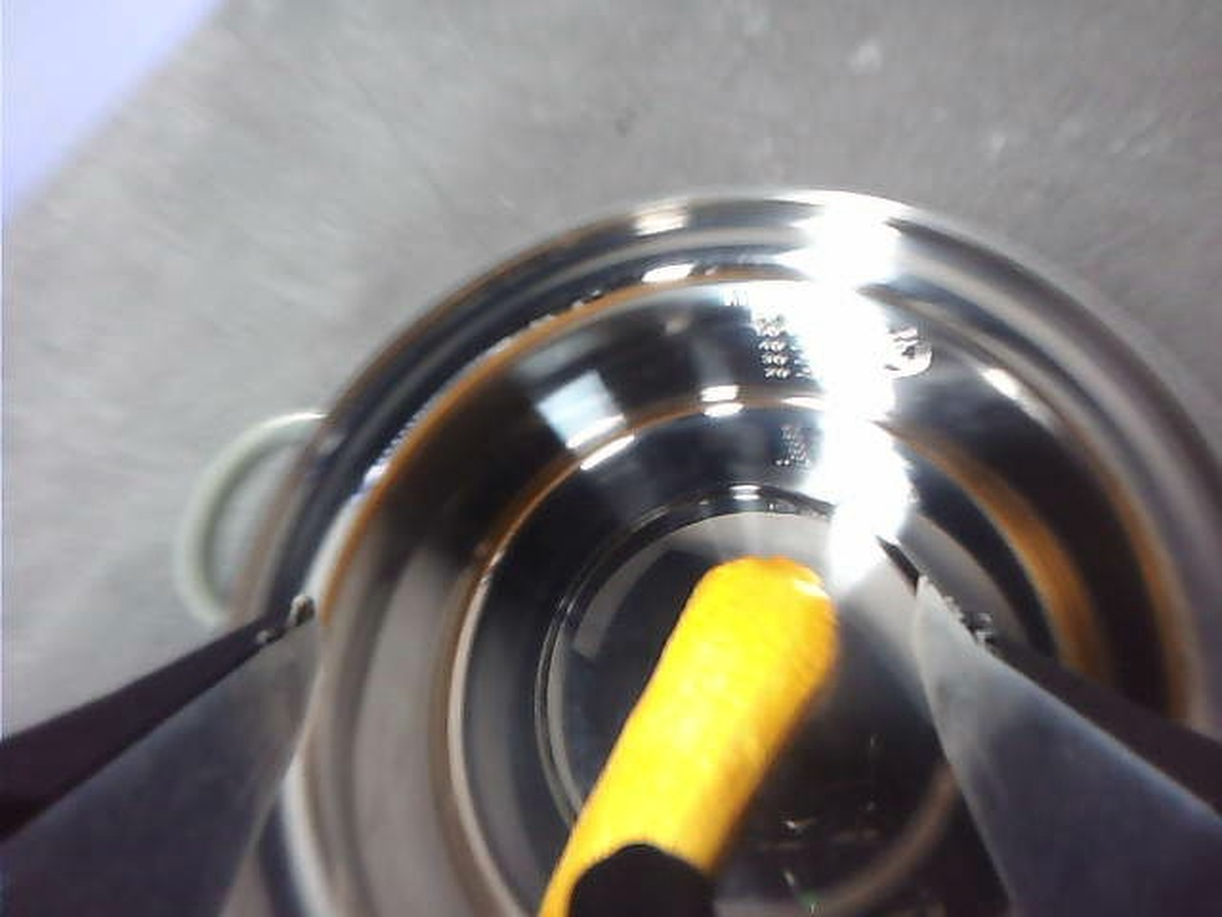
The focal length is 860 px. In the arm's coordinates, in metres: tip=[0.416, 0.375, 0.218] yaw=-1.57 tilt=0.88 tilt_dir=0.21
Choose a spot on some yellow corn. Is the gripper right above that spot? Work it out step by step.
Yellow corn: pixel (709, 726)
Going straight down, the gripper lands at: (716, 738)
Error right in the picture ≈ -0.002 m
Error up in the picture ≈ 0.002 m
Picture right, in the arm's axes = (cos(yaw), sin(yaw)) = (cos(-1.57), sin(-1.57)) = (0.001, -1.000)
Picture up, in the arm's axes = (-sin(yaw), cos(yaw)) = (1.000, 0.001)
Move = error right · picture right + error up · picture up = -0.002 · (0.001, -1.000) + 0.002 · (1.000, 0.001) = (0.002, 0.002) m
Goal = tip + move = (0.416, 0.375) + (0.002, 0.002) = (0.418, 0.377) m
Distance to move = √(0.002² + 0.002²) = 0.003 m
Lined up (within 0.02 m)? 0.003 < 0.02, so yes
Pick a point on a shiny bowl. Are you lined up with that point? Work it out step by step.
Shiny bowl: pixel (382, 440)
Going straight down, the gripper lands at: (716, 738)
Error right in the picture ≈ -0.084 m
Error up in the picture ≈ 0.074 m
Picture right, in the arm's axes = (cos(yaw), sin(yaw)) = (cos(-1.57), sin(-1.57)) = (0.001, -1.000)
Picture up, in the arm's axes = (-sin(yaw), cos(yaw)) = (1.000, 0.001)
Move = error right · picture right + error up · picture up = -0.084 · (0.001, -1.000) + 0.074 · (1.000, 0.001) = (0.074, 0.084) m
Goal = tip + move = (0.416, 0.375) + (0.074, 0.084) = (0.490, 0.459) m
Distance to move = √(0.074² + 0.084²) = 0.112 m
Lined up (within 0.02 m)? 0.112 ≥ 0.02, so no
